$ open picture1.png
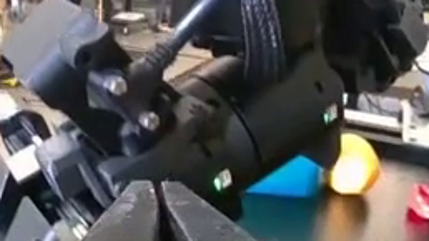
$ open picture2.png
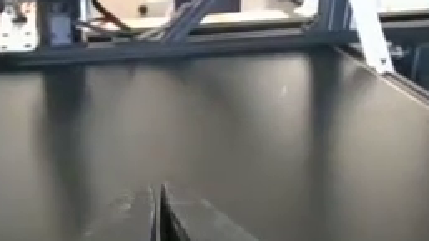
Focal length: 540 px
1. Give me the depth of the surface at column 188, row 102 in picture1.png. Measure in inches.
8.0 inches.
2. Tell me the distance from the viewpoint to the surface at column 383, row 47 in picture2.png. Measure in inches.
25.7 inches.
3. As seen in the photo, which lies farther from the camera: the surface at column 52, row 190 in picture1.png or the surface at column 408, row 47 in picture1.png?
The surface at column 408, row 47 in picture1.png.
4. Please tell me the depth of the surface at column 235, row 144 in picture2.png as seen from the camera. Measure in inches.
18.7 inches.
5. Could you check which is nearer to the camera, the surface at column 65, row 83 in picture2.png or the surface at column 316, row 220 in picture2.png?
The surface at column 316, row 220 in picture2.png.
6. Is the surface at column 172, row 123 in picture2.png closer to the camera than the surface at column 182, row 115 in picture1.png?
No.
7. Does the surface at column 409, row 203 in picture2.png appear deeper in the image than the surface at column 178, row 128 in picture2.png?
No.
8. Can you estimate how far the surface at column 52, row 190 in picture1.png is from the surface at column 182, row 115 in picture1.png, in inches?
2.3 inches.
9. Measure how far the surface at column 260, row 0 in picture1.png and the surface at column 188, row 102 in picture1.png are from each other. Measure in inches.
1.7 inches.
